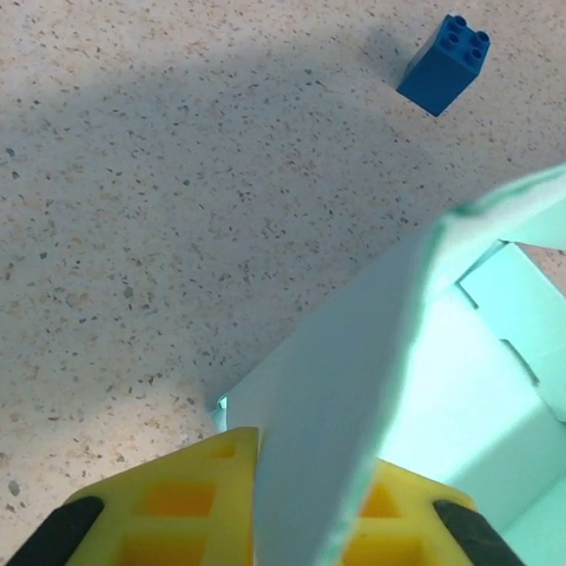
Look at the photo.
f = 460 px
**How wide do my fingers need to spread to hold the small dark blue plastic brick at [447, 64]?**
roughly 3.3 cm

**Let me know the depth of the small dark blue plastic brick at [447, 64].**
roughly 25.9 cm

